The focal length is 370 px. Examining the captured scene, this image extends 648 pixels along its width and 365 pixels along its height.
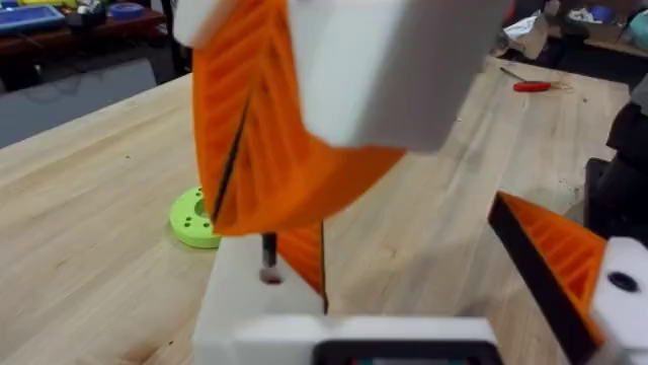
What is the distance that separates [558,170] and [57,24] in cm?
153.8

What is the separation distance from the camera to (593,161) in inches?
20.05

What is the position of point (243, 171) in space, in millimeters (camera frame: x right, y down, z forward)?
(-24, -4, 116)

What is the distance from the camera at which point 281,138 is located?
0.336ft

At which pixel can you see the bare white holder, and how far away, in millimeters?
(238,298), 141 millimeters

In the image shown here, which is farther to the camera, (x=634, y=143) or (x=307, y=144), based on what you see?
(x=634, y=143)

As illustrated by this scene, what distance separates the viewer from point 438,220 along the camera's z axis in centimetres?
42.4

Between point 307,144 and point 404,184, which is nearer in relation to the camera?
point 307,144

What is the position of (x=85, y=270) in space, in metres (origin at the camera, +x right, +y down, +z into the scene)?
(-0.224, 0.080, 0.351)

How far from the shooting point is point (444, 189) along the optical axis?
47.2 centimetres

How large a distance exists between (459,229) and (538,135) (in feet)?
0.963

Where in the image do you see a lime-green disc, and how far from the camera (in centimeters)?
(192, 219), 38.3 centimeters

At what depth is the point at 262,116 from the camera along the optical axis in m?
0.109

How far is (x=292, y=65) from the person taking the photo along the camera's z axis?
0.097 metres

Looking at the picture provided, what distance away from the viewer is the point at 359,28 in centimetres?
7.0

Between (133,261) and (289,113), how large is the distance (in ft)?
1.078

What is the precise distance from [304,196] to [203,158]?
0.058 meters

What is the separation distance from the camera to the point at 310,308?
14.6 cm

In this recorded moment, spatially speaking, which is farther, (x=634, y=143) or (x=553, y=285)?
(x=634, y=143)
